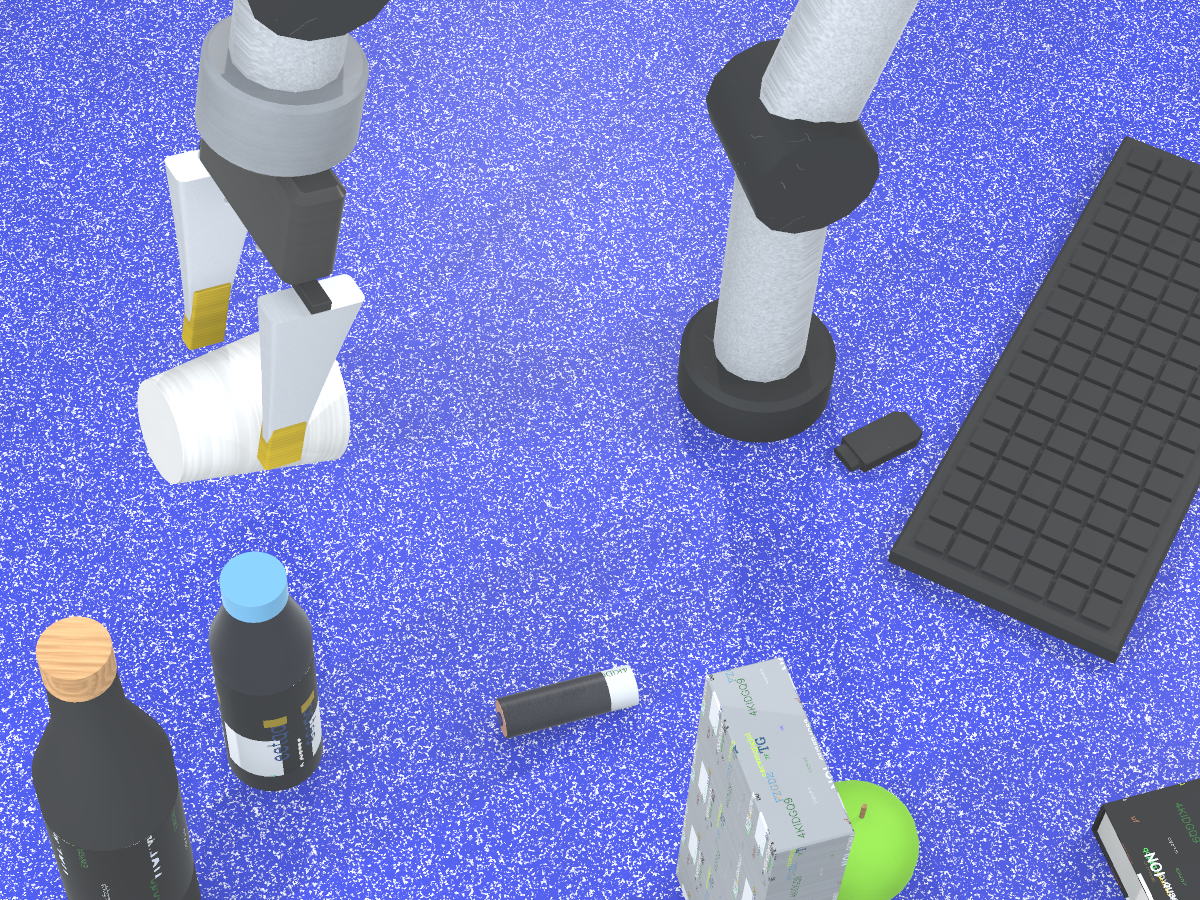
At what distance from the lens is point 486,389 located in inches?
52.33

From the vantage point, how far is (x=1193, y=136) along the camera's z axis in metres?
1.476

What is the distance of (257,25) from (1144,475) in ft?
1.845

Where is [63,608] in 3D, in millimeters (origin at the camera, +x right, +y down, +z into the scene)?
(-279, 82, 1229)

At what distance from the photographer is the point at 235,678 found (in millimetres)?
1090

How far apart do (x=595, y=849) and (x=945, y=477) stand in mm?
293

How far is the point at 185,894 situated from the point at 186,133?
1.740 feet

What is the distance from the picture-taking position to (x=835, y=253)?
1.403 meters

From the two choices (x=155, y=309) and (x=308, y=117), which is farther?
(x=155, y=309)

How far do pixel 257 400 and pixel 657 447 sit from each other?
0.786 ft

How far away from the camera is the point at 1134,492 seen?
50.58 inches

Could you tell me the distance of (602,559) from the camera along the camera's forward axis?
1.263 meters

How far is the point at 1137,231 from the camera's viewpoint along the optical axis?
1.402 m

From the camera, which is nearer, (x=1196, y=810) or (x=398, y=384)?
(x=1196, y=810)

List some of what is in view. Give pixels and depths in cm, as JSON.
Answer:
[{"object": "cup", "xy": [225, 416], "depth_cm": 117.9}, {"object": "plug", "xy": [878, 442], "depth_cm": 130.8}]

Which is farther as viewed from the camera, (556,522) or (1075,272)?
(1075,272)

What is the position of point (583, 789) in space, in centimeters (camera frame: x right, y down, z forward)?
(-0.8, 16.9, 117.9)

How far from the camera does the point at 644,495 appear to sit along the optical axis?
1.290m
